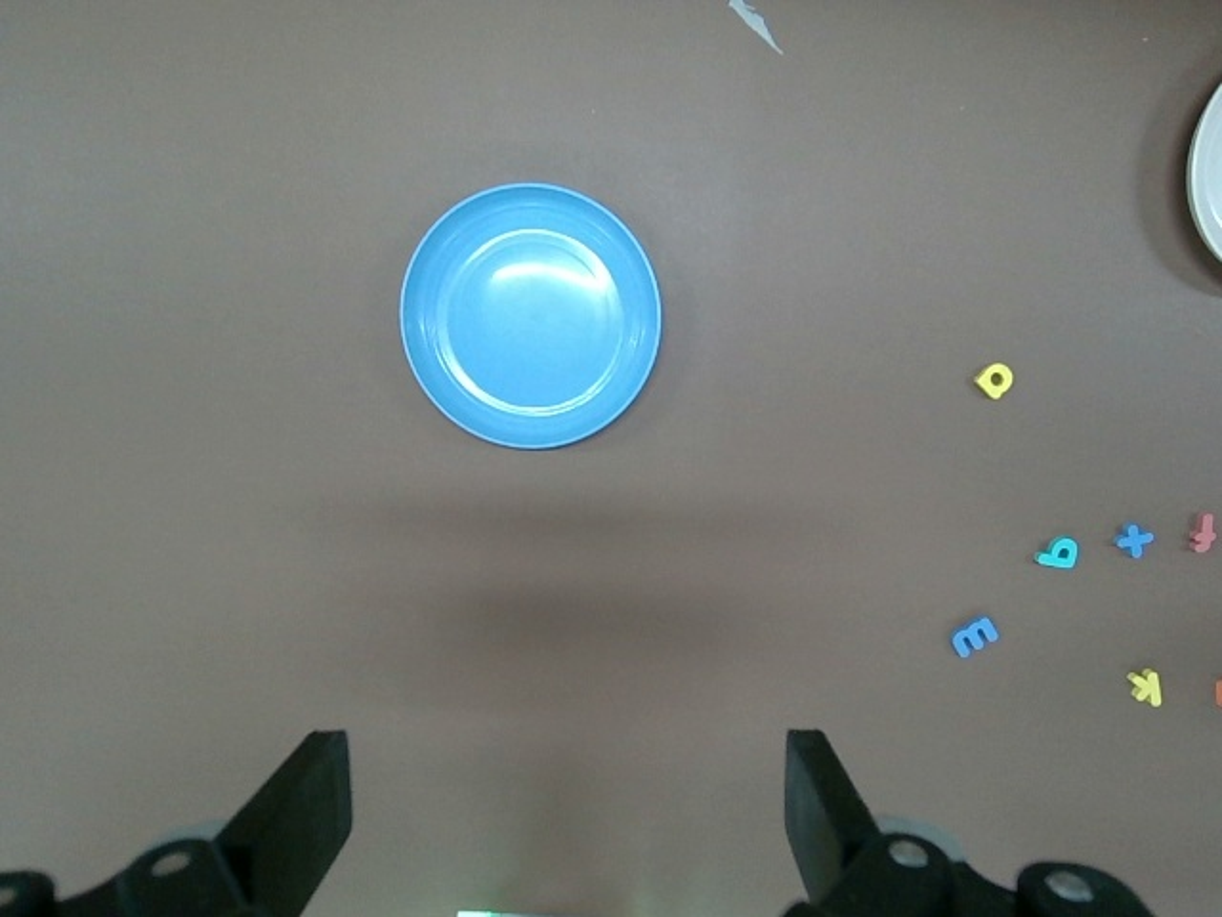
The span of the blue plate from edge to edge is 19 cm.
